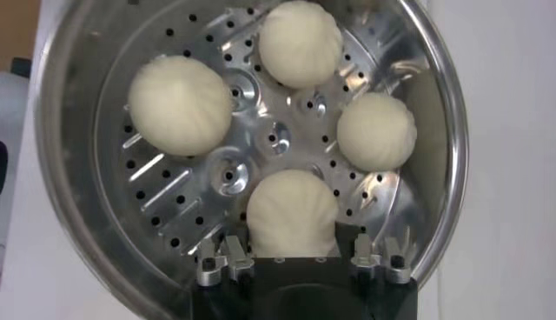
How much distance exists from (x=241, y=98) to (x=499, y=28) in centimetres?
49.1

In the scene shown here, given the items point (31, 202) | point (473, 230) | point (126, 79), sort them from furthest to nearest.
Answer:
point (473, 230) → point (31, 202) → point (126, 79)

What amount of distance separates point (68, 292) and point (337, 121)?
0.35 m

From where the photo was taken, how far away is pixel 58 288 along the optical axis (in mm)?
320

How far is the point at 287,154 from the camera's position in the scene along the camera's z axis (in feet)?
0.85

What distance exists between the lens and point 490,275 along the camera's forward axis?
0.46 m

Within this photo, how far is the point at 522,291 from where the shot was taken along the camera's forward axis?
1.570 feet

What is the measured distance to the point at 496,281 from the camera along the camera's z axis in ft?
1.51

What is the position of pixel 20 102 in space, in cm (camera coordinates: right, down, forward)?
(-69.8, -16.9, 76.1)

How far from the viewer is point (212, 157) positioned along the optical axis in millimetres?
239

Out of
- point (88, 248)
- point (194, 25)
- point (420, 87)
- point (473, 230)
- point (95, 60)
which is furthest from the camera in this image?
point (473, 230)

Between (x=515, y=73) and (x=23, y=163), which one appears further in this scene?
(x=515, y=73)

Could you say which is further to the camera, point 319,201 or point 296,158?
point 296,158

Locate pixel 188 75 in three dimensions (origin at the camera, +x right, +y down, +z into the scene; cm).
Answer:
(-6.3, -6.2, 19.8)

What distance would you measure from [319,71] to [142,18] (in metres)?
0.15

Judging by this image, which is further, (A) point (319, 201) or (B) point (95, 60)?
(A) point (319, 201)

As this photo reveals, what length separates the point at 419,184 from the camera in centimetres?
26.6

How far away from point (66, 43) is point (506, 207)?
2.035ft

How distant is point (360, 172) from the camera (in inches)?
10.95

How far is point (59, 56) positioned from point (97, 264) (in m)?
0.12

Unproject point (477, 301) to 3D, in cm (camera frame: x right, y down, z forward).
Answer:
(30.7, 21.2, 44.2)

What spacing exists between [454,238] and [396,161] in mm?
286

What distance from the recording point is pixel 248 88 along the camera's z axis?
0.840 ft
